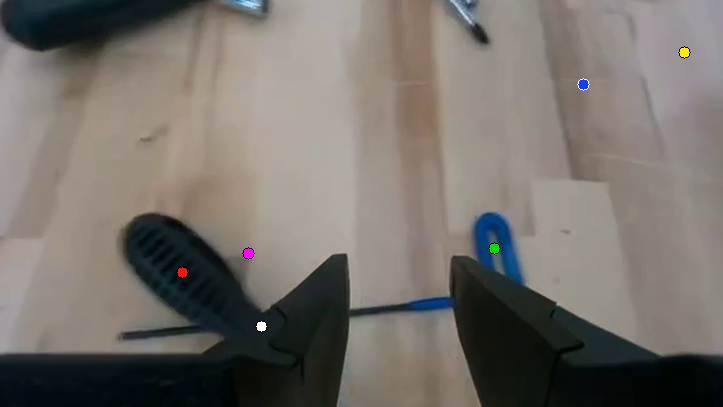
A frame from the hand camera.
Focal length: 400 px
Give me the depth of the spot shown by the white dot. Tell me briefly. 6.6 cm or so.
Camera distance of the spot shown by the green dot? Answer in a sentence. That's 18.7 cm.
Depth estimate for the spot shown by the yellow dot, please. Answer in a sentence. That's 24.6 cm.
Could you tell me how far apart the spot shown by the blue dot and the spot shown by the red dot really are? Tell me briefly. Roughly 23.2 cm.
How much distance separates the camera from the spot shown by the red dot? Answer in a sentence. That's 14.8 cm.
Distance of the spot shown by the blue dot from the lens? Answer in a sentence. That's 22.9 cm.
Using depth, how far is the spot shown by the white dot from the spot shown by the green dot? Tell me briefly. Roughly 14.4 cm in a straight line.
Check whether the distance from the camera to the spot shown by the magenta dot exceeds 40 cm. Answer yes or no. no
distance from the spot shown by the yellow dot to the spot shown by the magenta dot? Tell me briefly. approx 28.7 cm
